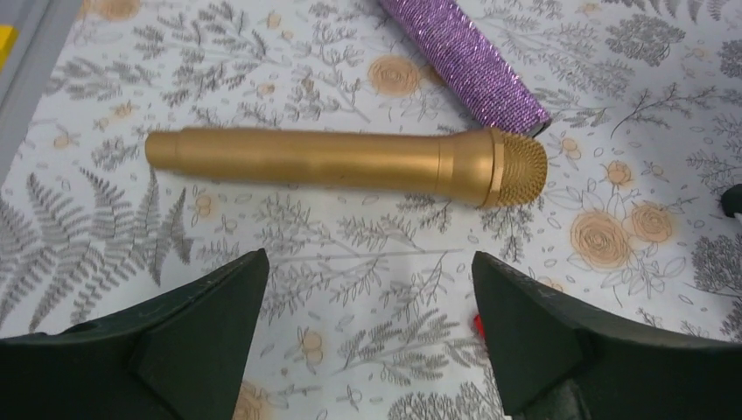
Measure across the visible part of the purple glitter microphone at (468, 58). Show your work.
Physical size: about 3.8 cm
Edges: (443, 79), (489, 42)
Size in the image = sqrt((489 - 443)^2 + (79 - 42)^2) = 59 px
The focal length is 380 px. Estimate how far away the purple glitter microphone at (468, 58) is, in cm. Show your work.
Distance = focal length * physical size / size in the image = 380 * 3.8 / 59 = 24.5 cm
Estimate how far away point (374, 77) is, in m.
0.281
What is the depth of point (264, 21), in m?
0.296
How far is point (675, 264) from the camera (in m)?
0.238
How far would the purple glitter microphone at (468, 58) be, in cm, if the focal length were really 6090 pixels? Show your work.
Distance = focal length * physical size / size in the image = 6090 * 3.8 / 59 = 392.2 cm
